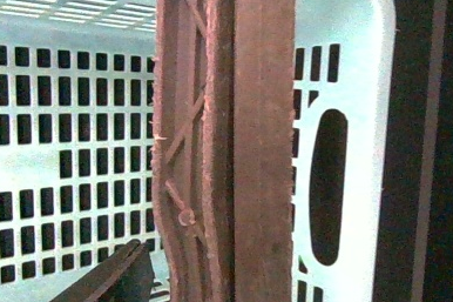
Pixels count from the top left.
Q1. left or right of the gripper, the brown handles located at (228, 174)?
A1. left

